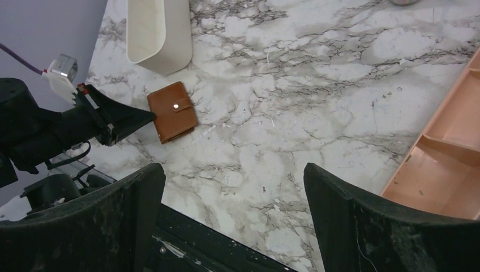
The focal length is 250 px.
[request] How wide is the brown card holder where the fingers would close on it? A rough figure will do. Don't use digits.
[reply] Eight centimetres
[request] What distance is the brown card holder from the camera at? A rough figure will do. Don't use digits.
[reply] Forty-six centimetres
